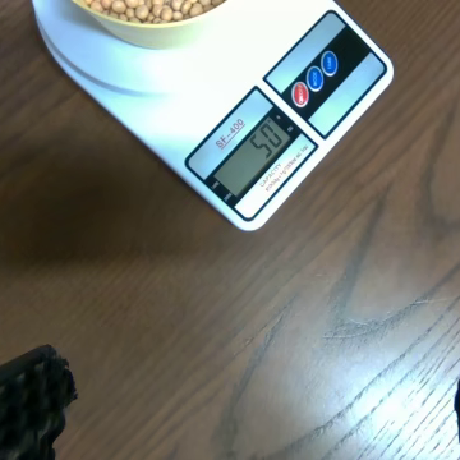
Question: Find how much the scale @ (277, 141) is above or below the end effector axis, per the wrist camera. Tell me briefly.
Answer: The scale @ (277, 141) is 0.7 centimeters up.

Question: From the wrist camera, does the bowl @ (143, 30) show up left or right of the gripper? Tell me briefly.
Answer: Pretty sure it's left.

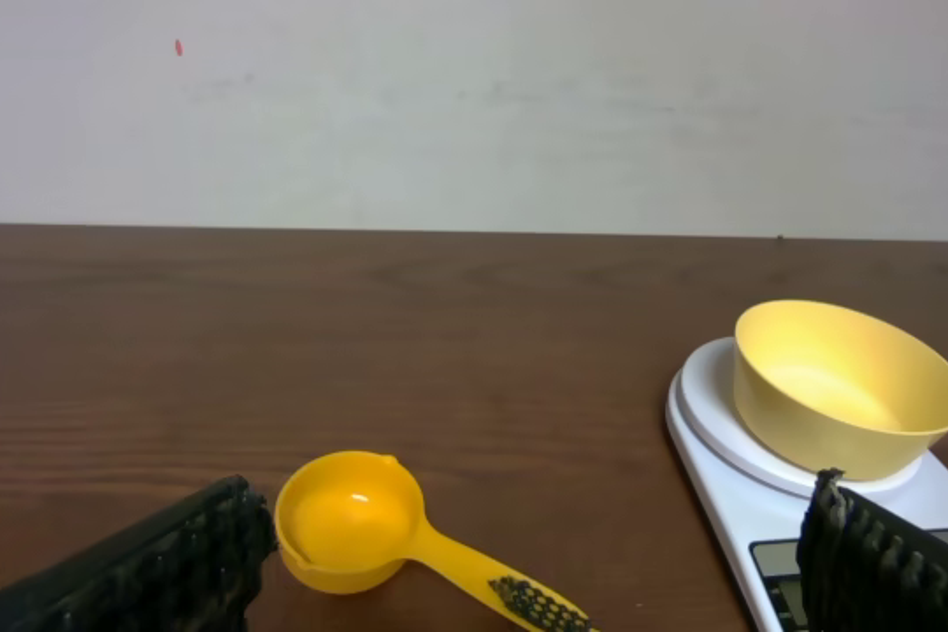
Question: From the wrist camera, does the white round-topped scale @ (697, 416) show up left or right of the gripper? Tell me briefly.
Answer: Pretty sure it's right.

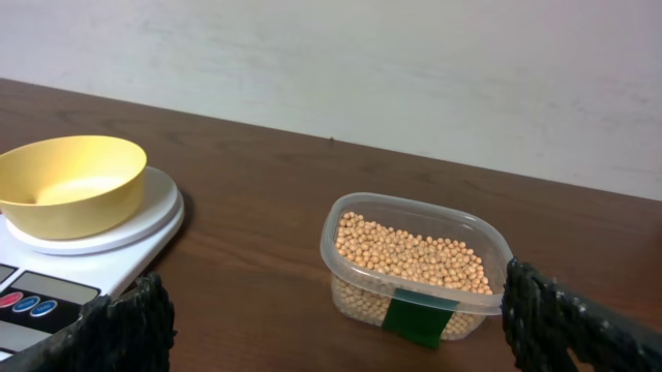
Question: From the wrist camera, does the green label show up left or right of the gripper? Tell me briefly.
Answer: Pretty sure it's right.

